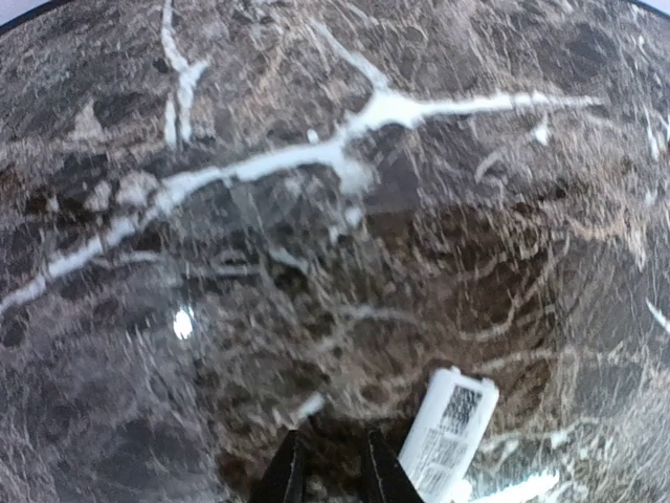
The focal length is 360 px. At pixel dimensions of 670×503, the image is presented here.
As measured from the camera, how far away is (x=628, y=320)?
10.6 cm

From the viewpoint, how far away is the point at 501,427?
0.100 metres

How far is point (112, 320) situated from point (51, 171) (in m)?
0.058

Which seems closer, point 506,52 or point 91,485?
point 91,485

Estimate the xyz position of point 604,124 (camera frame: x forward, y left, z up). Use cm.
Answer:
(11.4, -11.8, 5.5)

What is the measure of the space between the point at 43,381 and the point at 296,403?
3.51 inches

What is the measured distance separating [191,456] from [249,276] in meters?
0.060

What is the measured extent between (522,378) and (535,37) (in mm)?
136

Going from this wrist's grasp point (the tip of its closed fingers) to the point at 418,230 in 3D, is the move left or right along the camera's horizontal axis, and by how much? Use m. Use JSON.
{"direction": "right", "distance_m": 0.025}

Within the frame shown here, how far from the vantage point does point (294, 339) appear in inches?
3.89

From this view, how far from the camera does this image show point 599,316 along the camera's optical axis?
10.6cm

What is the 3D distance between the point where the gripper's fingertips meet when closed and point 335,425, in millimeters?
6

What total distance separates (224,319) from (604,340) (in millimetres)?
135

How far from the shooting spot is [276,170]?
0.103 m

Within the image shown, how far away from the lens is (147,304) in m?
0.097

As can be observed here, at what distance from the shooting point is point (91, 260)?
9.7 centimetres

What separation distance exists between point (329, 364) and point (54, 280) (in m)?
0.093

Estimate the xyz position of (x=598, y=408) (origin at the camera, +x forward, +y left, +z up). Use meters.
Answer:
(0.102, -0.106, -0.060)

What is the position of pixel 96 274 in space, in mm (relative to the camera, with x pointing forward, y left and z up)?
(97, 72, -7)

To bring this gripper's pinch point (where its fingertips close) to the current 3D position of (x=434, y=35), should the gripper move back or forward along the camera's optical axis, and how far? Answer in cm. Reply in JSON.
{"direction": "forward", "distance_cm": 1.9}

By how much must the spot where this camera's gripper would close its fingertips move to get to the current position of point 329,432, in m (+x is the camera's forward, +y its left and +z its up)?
(0.004, 0.002, 0.001)

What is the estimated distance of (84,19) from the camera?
0.343 ft

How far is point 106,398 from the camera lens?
3.66 inches
